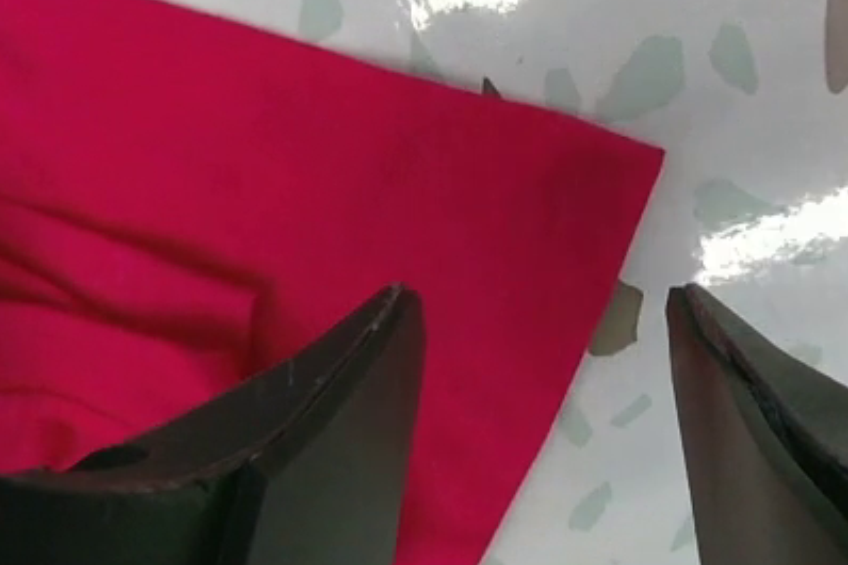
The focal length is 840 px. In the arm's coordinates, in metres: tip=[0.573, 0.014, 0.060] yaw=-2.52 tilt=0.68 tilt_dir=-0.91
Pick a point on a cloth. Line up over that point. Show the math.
Cloth: pixel (122, 192)
Spot straight below the gripper: (548, 251)
Gap right in the picture ≈ -0.093 m
Gap up in the picture ≈ 0.013 m
Picture right, in the arm's axes = (cos(yaw), sin(yaw)) = (cos(-2.52), sin(-2.52)) = (-0.813, -0.582)
Picture up, in the arm's axes = (-sin(yaw), cos(yaw)) = (0.582, -0.813)
Move = gap right × picture right + gap up × picture up = -0.093 × (-0.813, -0.582) + 0.013 × (0.582, -0.813) = (0.083, 0.044) m
Goal = tip + move = (0.573, 0.014) + (0.083, 0.044) = (0.656, 0.058) m
Distance to move = √(0.083² + 0.044²) = 0.094 m
Lined up to begin with (within 0.02 m)? 0.094 ≥ 0.02, so no
